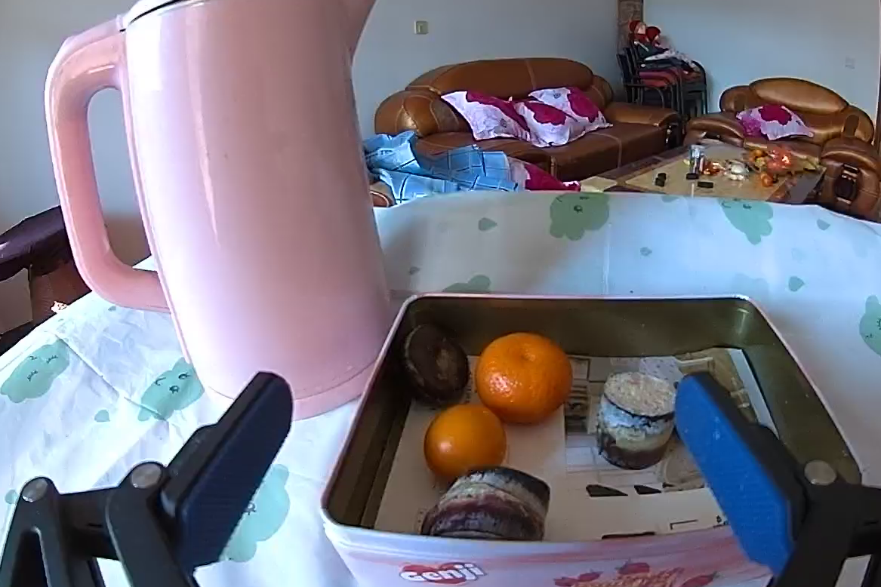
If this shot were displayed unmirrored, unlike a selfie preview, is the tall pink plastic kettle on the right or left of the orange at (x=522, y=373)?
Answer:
Left
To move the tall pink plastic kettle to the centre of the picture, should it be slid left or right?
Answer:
Right
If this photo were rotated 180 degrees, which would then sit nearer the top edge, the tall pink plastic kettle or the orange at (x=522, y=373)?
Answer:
The orange
